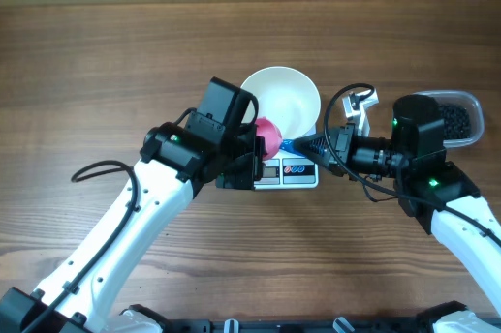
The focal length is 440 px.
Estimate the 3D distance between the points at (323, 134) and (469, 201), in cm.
23.8
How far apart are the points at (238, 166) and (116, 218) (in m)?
0.223
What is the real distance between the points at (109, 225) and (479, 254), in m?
0.398
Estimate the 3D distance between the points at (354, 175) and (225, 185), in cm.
19.9
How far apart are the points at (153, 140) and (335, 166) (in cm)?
27.0
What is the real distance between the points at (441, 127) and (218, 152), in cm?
28.0
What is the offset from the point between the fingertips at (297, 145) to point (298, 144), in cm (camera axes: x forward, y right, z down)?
-0.9, 0.3, -0.1
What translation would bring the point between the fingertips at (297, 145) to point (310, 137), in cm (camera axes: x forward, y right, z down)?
-1.6, 2.0, -1.1
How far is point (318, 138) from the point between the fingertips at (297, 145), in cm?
4.1
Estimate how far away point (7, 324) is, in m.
0.395
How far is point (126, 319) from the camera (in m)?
0.613
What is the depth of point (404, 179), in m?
0.598
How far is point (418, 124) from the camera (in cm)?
55.2
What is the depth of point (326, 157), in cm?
66.7
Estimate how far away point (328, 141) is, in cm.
70.5
